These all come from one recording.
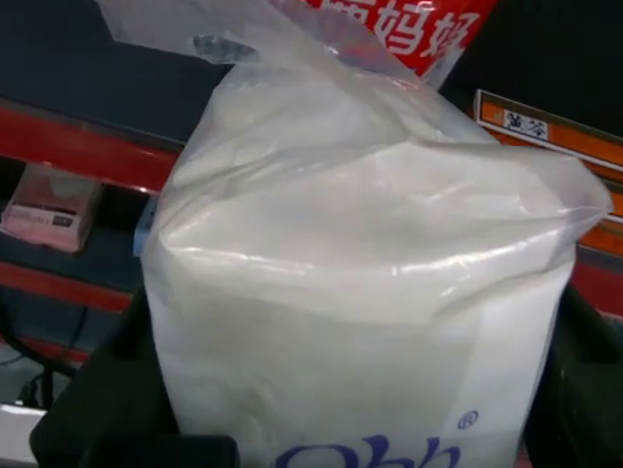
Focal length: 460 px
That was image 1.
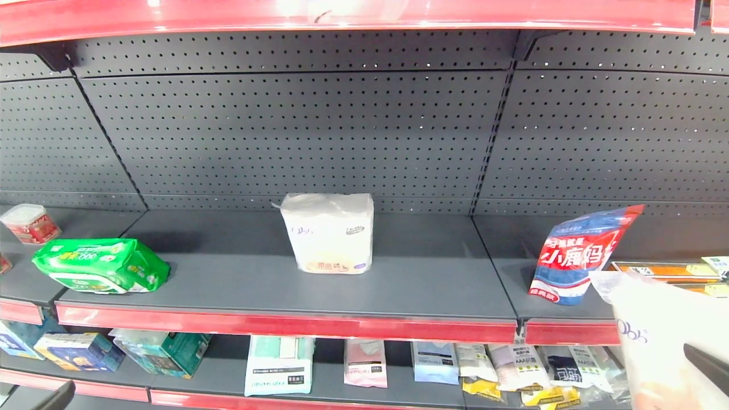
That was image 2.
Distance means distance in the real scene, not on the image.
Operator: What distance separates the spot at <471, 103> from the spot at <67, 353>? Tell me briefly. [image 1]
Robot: About 99.2 cm apart.
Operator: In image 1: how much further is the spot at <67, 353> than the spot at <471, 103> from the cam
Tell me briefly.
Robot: 61.9 cm behind.
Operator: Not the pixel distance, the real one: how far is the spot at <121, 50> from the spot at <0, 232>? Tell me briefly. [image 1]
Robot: Around 48.7 cm, point to point.
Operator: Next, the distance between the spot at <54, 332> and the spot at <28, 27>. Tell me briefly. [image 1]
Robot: It's about 82.7 cm.
